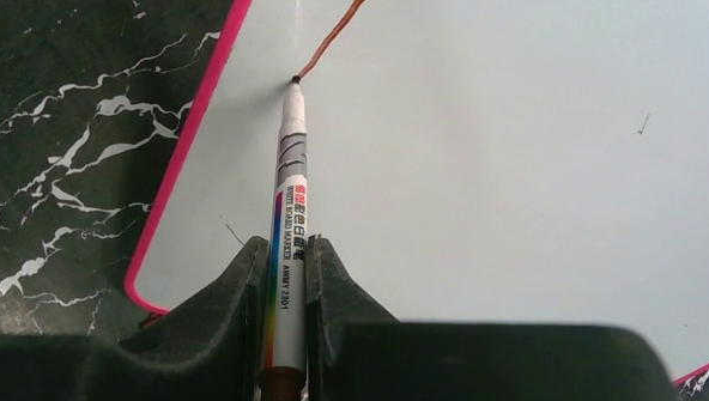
1. Guess how far the spot at pixel (122, 54) is from the lens. Reply in plain English.
From the viewpoint of this photo, the spot at pixel (122, 54) is 32.3 centimeters away.
2. How much is the distance from the spot at pixel (240, 165) to the spot at pixel (485, 332)? Reply in plain English.
The actual distance between the spot at pixel (240, 165) and the spot at pixel (485, 332) is close to 21.0 centimeters.
3. Give me the range from the camera to the spot at pixel (294, 113). Reply in plain English.
The distance from the camera to the spot at pixel (294, 113) comes out to 18.5 centimeters.
